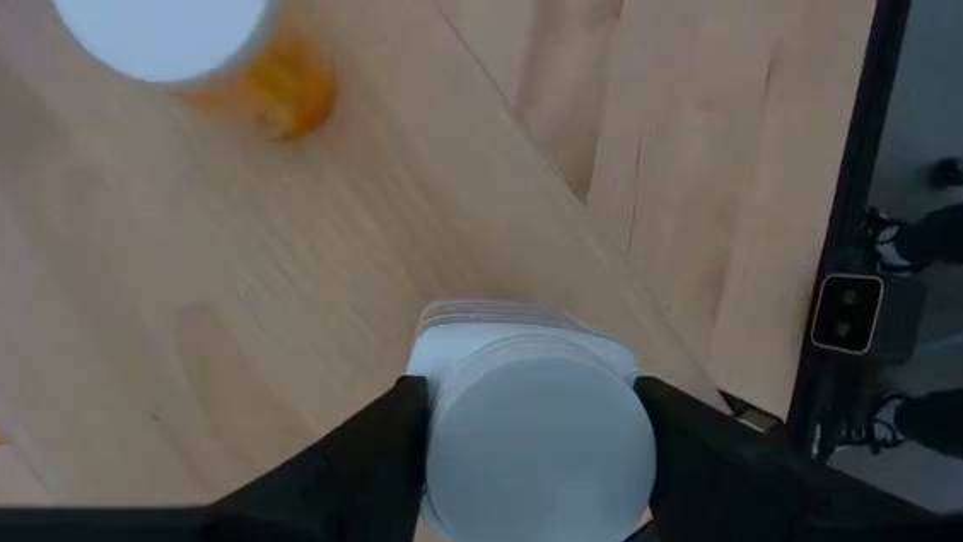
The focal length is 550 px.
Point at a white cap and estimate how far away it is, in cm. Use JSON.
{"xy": [166, 41], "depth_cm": 10.8}
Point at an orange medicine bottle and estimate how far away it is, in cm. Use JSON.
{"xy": [207, 48], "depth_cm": 10.8}
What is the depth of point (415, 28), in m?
0.175
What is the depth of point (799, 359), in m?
0.342
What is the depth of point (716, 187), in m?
0.331
